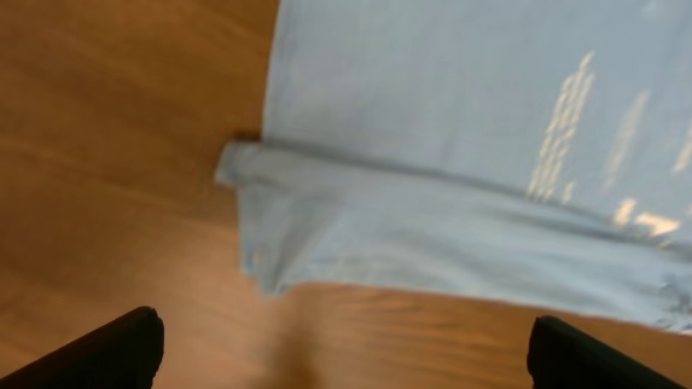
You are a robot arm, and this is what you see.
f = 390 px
Input: so is the blue garment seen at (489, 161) left of the tool tip or what
(Y/N)
Output: N
